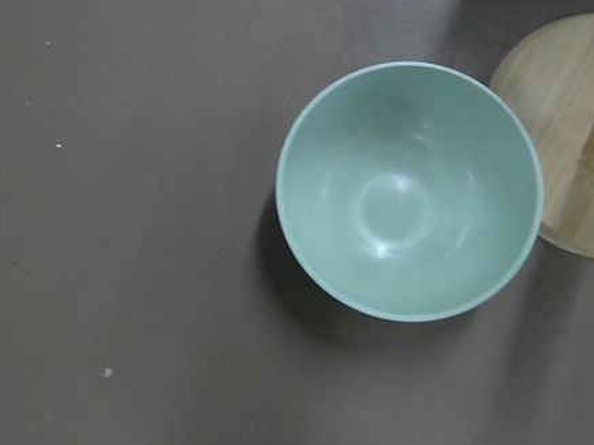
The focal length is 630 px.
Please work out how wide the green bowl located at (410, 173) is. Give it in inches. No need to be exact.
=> Around 5in across.
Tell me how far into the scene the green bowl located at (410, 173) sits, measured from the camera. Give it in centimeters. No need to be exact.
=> Depth: 37cm.
